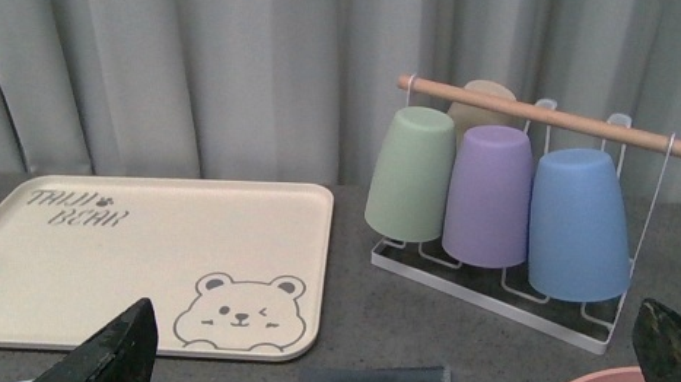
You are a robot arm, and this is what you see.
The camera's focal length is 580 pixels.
**Question:** What is the fingertip distance to the wooden drying rack at column 680, row 147? Report lengths in centimetres.
**Answer:** about 42 cm

